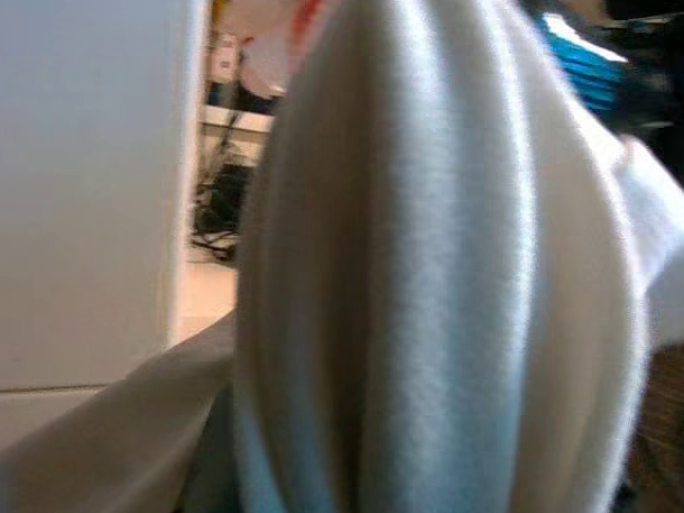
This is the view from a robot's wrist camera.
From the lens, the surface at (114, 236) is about 22.7 centimeters away.
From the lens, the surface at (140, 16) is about 20.4 centimeters away.
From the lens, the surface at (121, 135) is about 21.5 centimeters away.
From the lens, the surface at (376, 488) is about 5.8 centimeters away.
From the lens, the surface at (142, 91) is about 21.3 centimeters away.
